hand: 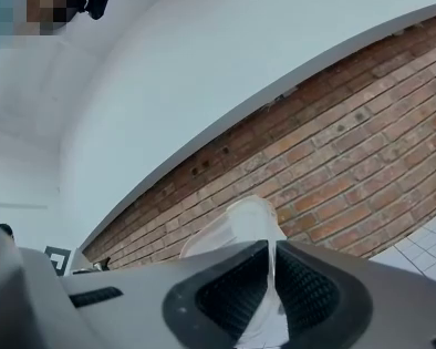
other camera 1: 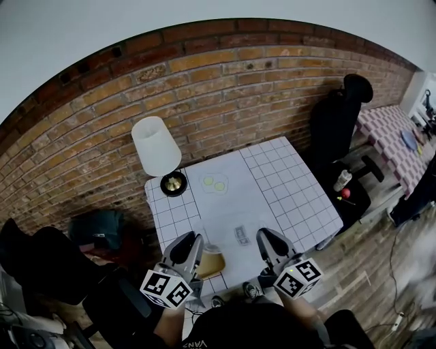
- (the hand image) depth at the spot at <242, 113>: 61.6 cm.
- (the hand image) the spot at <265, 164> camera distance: 63.0 cm.
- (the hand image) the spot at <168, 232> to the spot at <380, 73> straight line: 124.2 cm.
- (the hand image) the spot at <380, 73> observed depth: 37.2 cm.
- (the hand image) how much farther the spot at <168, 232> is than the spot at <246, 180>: 24.9 cm.
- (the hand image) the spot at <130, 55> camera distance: 117.5 cm.
